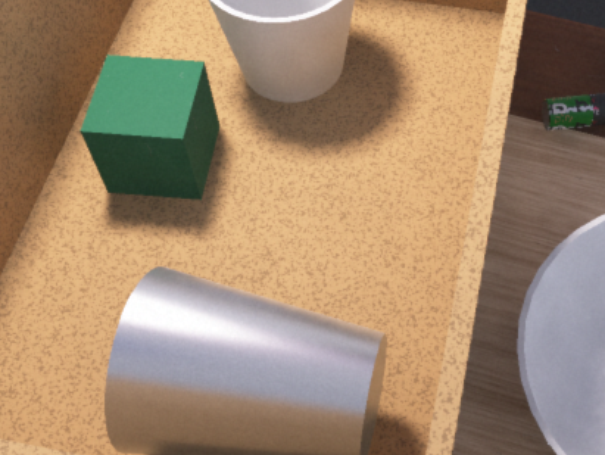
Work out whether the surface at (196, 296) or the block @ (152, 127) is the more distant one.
The block @ (152, 127).
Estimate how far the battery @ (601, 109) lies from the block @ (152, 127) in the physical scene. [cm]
25.1 cm.
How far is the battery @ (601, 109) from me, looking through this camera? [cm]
51.9 cm.
